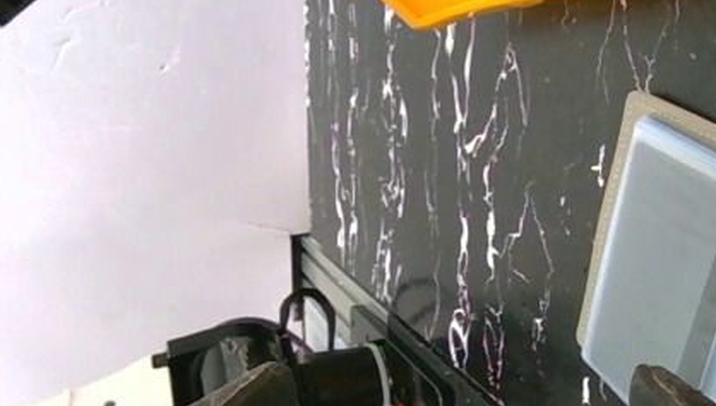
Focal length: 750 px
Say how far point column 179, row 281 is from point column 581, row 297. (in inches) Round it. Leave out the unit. 22
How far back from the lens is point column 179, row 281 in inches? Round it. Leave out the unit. 31
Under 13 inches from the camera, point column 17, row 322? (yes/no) no
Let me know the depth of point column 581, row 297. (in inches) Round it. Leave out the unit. 12
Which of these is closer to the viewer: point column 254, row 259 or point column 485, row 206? point column 485, row 206
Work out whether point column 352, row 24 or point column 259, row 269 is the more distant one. point column 259, row 269
